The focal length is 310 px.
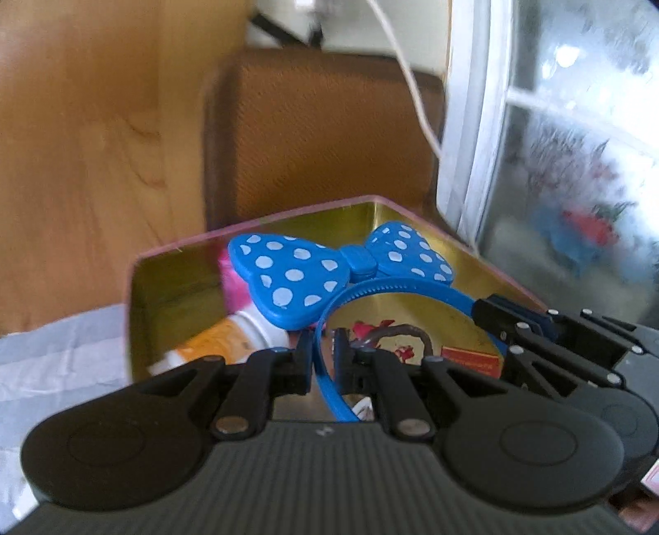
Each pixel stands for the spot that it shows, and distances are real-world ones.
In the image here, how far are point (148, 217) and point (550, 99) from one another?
1.873 ft

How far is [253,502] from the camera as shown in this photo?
39 millimetres

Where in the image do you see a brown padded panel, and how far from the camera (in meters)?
[321, 132], 0.328 meters

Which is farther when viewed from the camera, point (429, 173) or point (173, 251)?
point (429, 173)

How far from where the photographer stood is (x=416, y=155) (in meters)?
0.427

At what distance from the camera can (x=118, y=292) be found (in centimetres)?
31.1

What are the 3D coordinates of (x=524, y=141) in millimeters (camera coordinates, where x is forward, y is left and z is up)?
(388, -324, 198)

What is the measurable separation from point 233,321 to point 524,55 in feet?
1.790

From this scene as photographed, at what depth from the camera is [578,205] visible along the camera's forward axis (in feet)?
1.111

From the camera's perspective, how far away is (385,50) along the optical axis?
332mm

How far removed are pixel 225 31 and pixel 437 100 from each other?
317 millimetres

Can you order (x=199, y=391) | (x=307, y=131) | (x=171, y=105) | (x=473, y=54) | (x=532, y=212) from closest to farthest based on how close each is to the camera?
(x=199, y=391) < (x=171, y=105) < (x=307, y=131) < (x=473, y=54) < (x=532, y=212)

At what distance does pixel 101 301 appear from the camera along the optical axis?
30.3 centimetres

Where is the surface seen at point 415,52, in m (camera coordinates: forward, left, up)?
(0.360, -0.138, 0.313)

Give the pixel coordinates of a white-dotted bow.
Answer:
(297, 280)

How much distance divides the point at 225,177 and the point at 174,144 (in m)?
0.068

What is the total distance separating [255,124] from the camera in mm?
287

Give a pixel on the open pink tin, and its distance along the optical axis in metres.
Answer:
(173,280), 0.290 metres

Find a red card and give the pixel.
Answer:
[470, 362]

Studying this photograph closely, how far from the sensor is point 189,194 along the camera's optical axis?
0.308 meters

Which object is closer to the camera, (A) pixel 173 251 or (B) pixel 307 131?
(A) pixel 173 251
